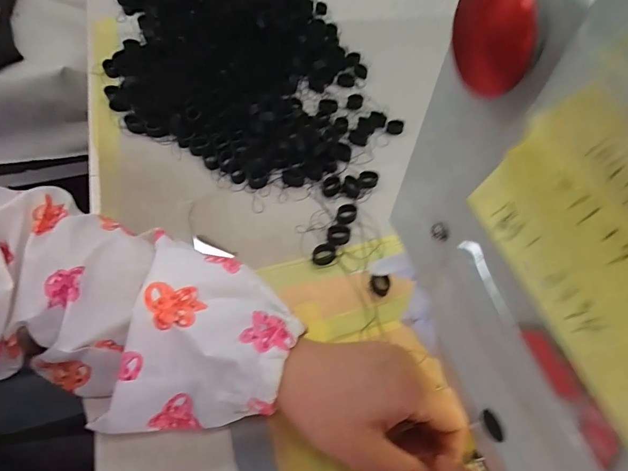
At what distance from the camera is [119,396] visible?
21.4 cm

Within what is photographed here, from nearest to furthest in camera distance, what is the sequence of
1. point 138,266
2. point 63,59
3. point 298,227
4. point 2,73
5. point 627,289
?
point 627,289, point 138,266, point 298,227, point 2,73, point 63,59

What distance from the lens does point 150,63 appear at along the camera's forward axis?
427 millimetres

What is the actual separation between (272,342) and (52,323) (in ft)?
0.42

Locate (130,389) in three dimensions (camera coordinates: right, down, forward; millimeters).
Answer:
(-96, 81, 214)

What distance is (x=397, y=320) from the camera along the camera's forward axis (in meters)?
0.30

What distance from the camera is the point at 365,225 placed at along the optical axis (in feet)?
1.14

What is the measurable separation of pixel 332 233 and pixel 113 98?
10.43 inches

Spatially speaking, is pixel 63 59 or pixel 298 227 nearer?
pixel 298 227

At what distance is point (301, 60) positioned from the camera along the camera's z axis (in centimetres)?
46.7

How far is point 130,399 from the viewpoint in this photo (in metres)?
0.22

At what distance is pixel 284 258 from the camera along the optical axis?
32.3 centimetres

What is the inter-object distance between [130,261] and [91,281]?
2.2 centimetres

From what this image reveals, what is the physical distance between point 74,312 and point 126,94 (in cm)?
25.8

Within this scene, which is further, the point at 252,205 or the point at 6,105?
the point at 6,105

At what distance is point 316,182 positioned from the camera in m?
0.37

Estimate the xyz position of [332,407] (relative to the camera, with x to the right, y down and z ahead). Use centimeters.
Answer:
(1.0, 9.1, 20.9)

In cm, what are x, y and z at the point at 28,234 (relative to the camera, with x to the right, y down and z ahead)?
(-16.2, -0.1, 23.6)

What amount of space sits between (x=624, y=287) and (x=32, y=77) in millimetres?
710

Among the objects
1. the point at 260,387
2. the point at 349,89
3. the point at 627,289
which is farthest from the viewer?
the point at 349,89

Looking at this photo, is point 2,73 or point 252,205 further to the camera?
point 2,73

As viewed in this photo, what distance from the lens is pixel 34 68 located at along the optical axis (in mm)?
570

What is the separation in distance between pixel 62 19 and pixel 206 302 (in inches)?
24.62
